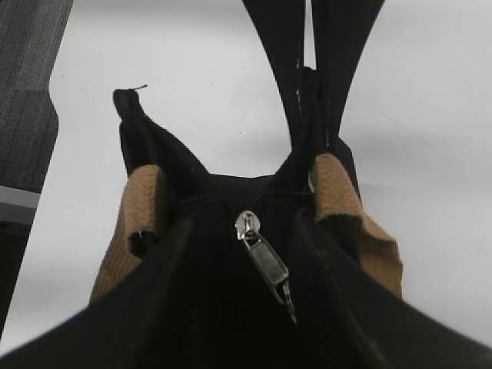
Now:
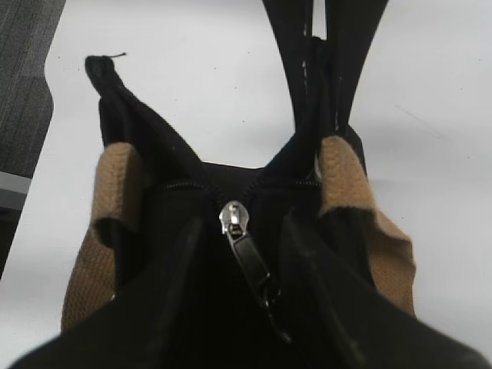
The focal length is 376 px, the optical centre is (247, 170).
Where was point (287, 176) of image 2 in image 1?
[285, 188]
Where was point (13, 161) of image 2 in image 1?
[9, 175]
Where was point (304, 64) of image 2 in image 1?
[297, 92]
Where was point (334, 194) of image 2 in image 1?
[328, 204]
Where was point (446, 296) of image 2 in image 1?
[433, 291]
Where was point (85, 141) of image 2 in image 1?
[90, 156]
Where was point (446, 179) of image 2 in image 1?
[430, 182]
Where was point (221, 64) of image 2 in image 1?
[217, 80]
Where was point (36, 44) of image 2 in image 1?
[29, 58]
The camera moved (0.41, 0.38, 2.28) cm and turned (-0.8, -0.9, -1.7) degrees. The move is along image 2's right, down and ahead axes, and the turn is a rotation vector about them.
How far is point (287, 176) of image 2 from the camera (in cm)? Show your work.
In image 1: (285, 188)
Lens distortion: small
With the camera's turn undone = (285, 188) rotated by (0.8, 0.9, 1.7) degrees = (290, 184)
Shift in y = 184 - 176 = 8 px, too small to triangulate
Estimated depth ≈ 13.1 cm
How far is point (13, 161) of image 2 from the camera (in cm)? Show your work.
In image 1: (9, 175)
Lens distortion: small
With the camera's turn undone = (9, 175) rotated by (0.8, 0.9, 1.7) degrees = (17, 163)
Shift in x = 17 - 13 = 4 px, too small to triangulate
Estimated depth ≈ 133.3 cm
